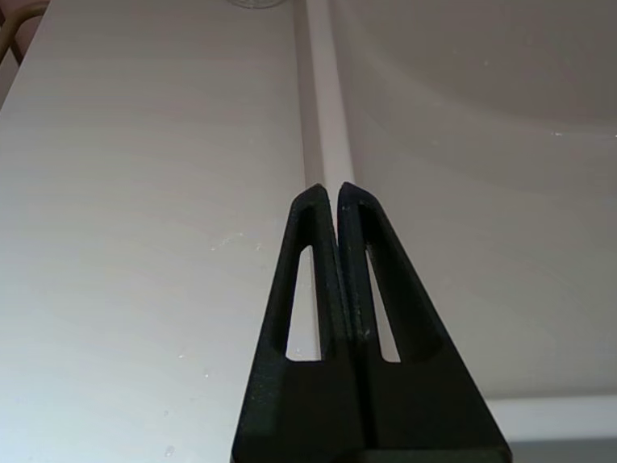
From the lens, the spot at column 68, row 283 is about 282 mm away.
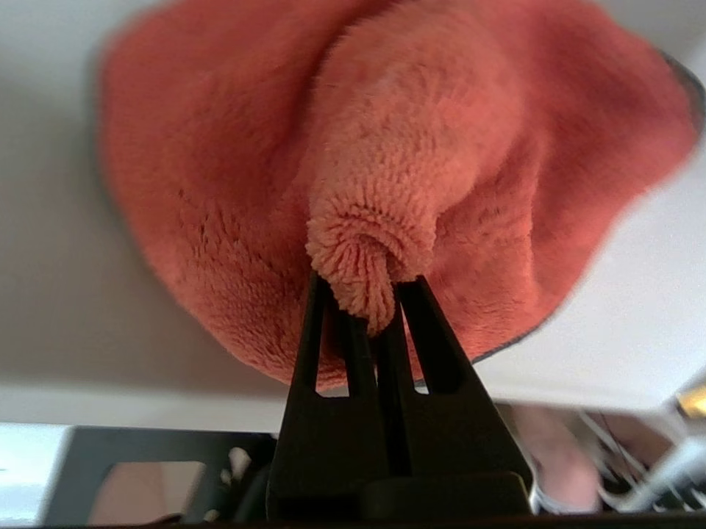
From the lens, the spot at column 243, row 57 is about 125 mm away.
